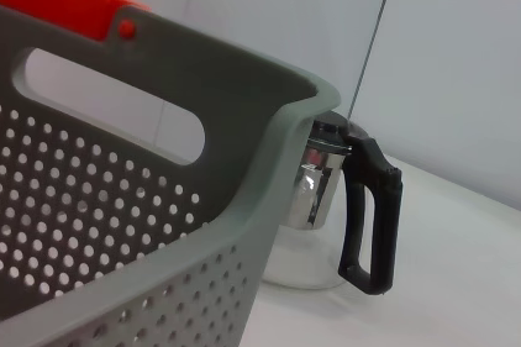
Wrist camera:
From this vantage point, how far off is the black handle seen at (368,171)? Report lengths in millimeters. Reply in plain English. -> The black handle seen at (368,171) is at a depth of 524 millimeters.
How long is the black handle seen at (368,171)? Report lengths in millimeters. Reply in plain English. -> Tip to tip, the black handle seen at (368,171) measures about 110 millimeters.
